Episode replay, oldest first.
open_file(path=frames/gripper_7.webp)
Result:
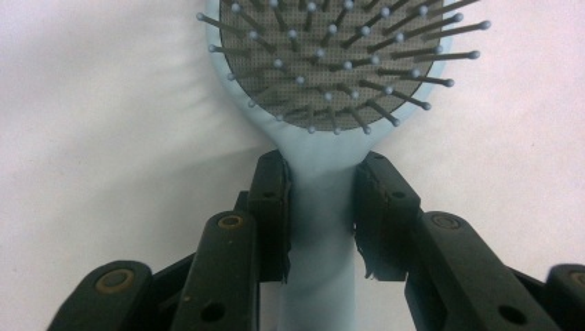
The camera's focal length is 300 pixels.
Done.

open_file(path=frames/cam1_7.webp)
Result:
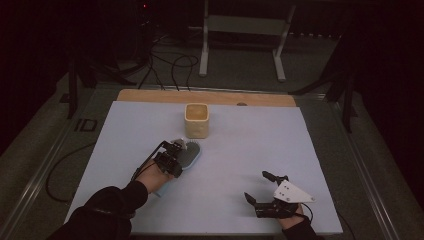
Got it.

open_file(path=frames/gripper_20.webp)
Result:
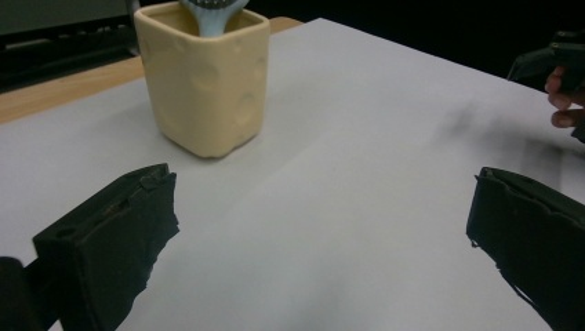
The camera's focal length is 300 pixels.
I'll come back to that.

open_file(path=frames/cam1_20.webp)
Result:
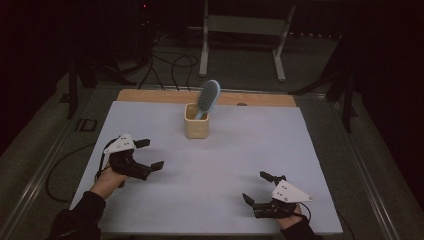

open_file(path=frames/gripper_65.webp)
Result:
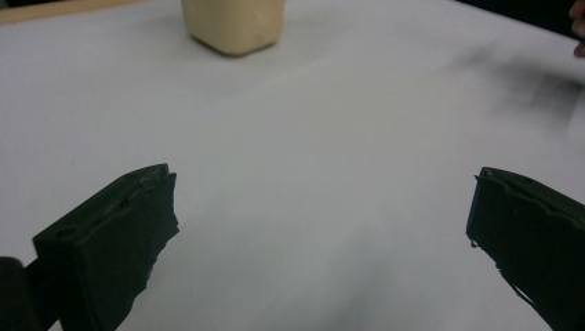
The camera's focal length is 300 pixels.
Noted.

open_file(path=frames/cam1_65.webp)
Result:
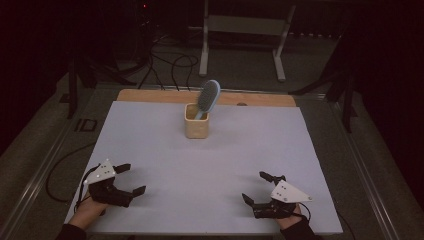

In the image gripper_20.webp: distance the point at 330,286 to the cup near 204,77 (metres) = 0.168
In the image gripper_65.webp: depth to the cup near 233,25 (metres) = 0.269
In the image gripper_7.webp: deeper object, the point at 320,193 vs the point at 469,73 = point at 469,73
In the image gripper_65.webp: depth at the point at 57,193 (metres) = 0.166
